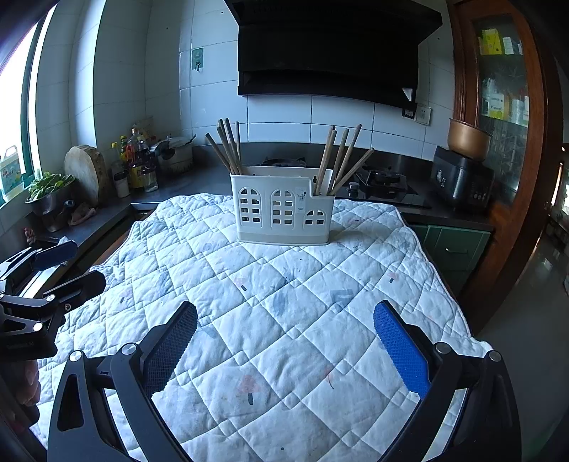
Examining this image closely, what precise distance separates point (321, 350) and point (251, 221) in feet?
0.89

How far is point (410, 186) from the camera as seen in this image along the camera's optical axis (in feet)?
2.94

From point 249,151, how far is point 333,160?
44.0cm

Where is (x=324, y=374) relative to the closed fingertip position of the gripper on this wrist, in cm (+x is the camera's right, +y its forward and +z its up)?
(4.7, 9.0, -11.8)

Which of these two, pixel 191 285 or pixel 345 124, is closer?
pixel 191 285

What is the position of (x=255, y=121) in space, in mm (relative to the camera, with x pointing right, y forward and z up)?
(-145, 1008, 627)

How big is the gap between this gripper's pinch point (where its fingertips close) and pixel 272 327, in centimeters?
16.8

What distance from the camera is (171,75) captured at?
850 millimetres

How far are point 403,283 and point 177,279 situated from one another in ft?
1.30

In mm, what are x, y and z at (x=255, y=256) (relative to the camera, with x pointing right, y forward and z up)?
(-53, 411, -27)

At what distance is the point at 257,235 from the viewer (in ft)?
1.44

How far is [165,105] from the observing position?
951 mm

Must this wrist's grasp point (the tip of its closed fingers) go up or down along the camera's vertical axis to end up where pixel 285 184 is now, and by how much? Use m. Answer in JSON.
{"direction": "up", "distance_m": 0.136}

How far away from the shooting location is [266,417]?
174 millimetres

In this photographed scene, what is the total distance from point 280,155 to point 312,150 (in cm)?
17.2

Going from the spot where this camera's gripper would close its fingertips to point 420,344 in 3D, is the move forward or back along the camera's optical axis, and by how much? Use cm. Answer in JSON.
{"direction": "back", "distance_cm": 6.5}

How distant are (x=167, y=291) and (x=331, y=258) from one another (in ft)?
0.99

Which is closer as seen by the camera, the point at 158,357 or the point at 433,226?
the point at 158,357

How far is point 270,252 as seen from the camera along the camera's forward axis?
16.52 inches

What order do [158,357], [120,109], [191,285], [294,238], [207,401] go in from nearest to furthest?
[158,357]
[207,401]
[191,285]
[294,238]
[120,109]

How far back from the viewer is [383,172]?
0.88 metres

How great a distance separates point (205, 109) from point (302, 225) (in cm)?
99.3

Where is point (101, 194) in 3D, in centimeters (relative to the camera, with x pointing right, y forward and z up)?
(-76.0, 66.2, 19.8)

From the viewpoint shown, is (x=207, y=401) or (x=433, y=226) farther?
(x=433, y=226)

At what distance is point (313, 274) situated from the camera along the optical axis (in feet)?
1.22

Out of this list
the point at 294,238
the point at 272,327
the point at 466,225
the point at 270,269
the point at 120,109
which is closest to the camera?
the point at 272,327

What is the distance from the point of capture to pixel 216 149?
13.49 inches
